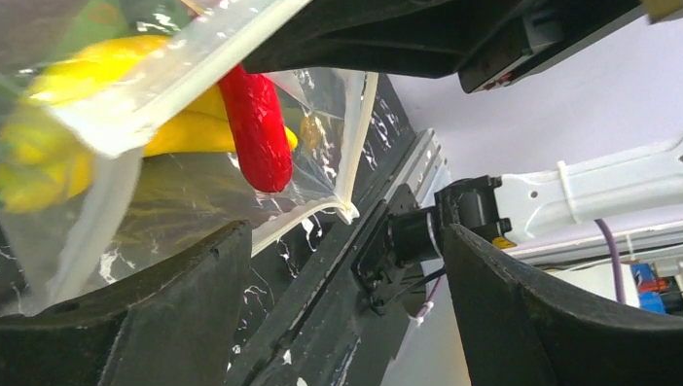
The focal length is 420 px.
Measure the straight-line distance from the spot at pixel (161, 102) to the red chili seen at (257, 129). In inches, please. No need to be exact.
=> Roughly 6 in.
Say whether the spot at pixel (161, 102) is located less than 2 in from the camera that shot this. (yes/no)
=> no
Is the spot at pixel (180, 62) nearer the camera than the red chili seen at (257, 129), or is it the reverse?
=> That's the spot at pixel (180, 62).
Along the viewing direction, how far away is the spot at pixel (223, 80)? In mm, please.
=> It's roughly 229 mm from the lens.
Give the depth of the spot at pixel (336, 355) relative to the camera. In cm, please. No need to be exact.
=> It's roughly 39 cm from the lens.
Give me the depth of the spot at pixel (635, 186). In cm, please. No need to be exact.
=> The depth is 35 cm.
